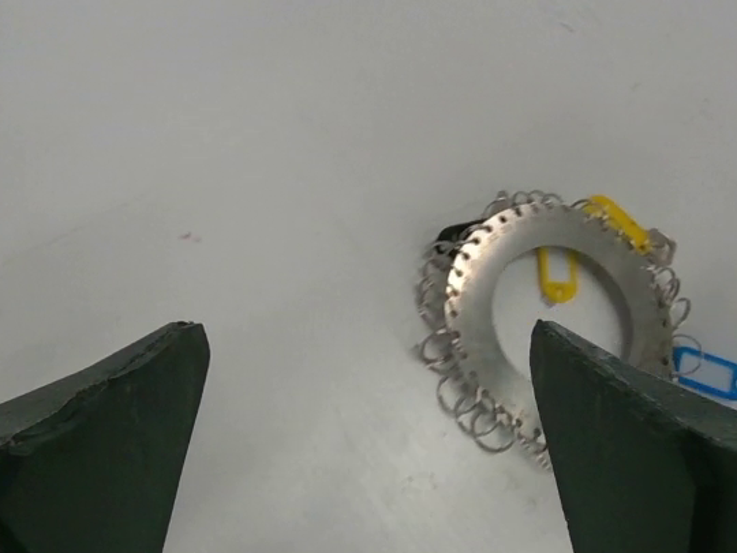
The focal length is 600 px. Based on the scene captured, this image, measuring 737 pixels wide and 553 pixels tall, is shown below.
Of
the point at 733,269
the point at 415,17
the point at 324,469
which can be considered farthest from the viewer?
the point at 415,17

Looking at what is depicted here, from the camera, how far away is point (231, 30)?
39.1cm

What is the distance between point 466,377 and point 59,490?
25.3cm

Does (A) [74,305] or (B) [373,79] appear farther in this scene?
(B) [373,79]

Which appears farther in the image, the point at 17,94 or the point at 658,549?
the point at 17,94

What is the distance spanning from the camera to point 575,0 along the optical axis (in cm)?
44.6

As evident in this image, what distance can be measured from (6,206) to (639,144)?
1.294 feet

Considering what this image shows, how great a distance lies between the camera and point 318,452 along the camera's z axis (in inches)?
11.62

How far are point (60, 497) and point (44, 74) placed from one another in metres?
0.355

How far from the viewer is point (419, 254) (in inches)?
13.54

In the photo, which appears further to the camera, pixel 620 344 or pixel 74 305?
pixel 620 344

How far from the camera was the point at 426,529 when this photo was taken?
0.287 m

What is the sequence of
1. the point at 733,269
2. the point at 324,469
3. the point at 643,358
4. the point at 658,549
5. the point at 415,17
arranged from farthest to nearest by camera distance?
1. the point at 415,17
2. the point at 733,269
3. the point at 643,358
4. the point at 324,469
5. the point at 658,549

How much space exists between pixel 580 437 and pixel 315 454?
201 millimetres

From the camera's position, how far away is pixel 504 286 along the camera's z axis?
343 mm

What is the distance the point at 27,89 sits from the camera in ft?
1.164

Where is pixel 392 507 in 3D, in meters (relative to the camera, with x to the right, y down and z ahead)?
(0.012, 0.112, 0.289)

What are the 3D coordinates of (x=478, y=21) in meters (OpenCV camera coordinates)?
(0.080, -0.185, 0.424)

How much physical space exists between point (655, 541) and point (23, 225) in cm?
33.6

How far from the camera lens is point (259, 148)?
14.11 inches

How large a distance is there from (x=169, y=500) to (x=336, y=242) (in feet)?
0.742

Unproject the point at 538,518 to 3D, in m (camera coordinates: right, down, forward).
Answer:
(0.084, 0.120, 0.296)

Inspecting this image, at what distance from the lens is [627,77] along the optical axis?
1.380 feet
